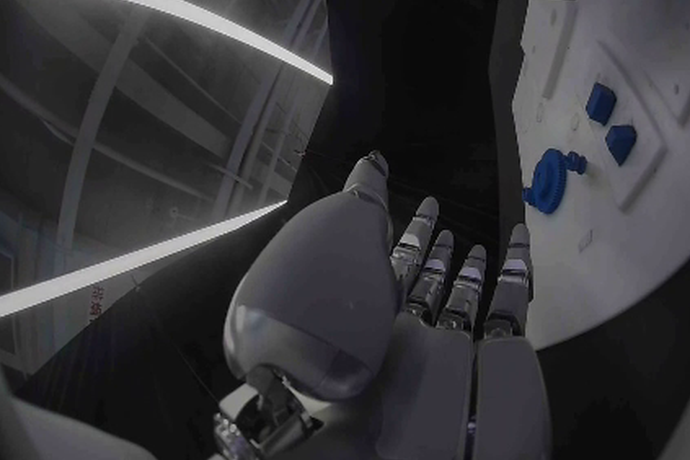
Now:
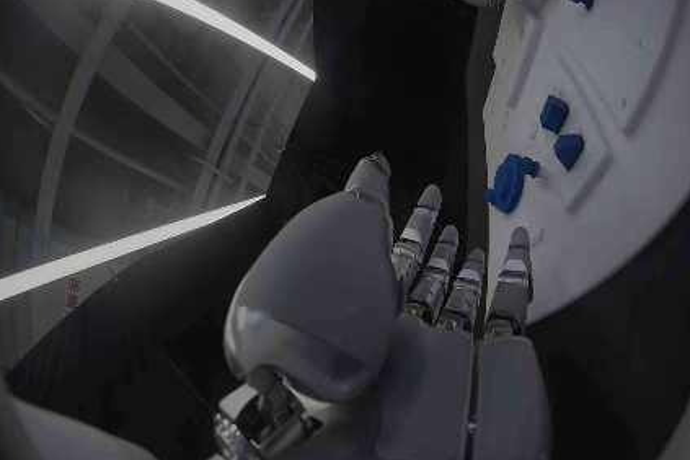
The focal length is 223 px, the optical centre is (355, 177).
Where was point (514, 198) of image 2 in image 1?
[556, 196]
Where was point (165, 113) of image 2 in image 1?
[185, 124]
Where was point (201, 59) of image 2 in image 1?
[219, 70]
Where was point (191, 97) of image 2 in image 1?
[210, 107]
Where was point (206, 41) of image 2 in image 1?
[223, 52]
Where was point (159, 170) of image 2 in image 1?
[180, 180]
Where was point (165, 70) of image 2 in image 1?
[183, 83]
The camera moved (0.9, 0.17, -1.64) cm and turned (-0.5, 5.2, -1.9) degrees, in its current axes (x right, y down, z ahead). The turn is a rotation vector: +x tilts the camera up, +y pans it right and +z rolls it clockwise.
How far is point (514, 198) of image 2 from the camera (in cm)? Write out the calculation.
Match in image 1: (556, 196)
Lens distortion: too large to triangulate
Depth ≈ 16.4 cm
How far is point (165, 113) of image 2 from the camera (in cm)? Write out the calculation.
Match in image 1: (185, 124)
Lens distortion: too large to triangulate
Depth ≈ 169.0 cm
